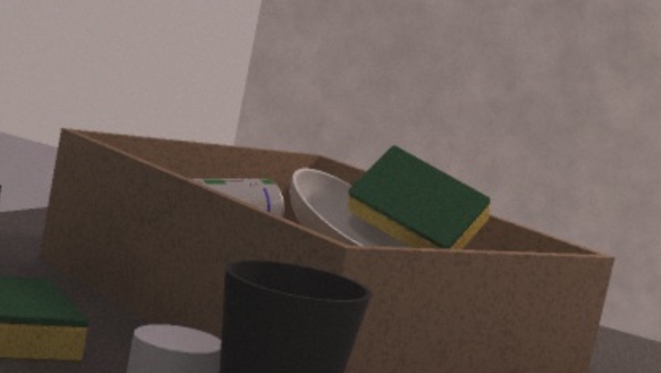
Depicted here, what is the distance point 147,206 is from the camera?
1.066m

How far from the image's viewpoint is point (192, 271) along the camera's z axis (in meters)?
1.014

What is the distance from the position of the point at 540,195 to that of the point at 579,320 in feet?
1.939

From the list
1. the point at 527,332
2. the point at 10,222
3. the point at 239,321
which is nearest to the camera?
the point at 239,321

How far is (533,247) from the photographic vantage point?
1.131 meters

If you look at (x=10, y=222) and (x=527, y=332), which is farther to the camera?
(x=10, y=222)

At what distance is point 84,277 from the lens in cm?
113.3

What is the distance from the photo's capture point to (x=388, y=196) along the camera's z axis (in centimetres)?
109.8

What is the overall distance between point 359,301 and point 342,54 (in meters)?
0.987

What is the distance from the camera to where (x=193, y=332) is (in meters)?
0.907

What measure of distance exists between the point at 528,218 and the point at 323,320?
0.915 meters

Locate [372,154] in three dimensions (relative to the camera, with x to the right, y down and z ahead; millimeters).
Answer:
(56, -43, 1732)

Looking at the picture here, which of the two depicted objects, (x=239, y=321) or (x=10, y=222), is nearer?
(x=239, y=321)

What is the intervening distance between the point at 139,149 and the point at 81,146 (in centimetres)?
8.3

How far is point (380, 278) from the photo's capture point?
90.5cm

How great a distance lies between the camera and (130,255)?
108.1cm

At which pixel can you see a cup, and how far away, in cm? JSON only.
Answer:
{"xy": [283, 356], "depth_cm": 77.5}

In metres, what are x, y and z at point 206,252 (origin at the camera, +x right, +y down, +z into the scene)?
(-0.094, 0.050, 1.001)

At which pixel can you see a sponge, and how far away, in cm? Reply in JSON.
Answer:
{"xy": [418, 203], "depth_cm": 109.3}
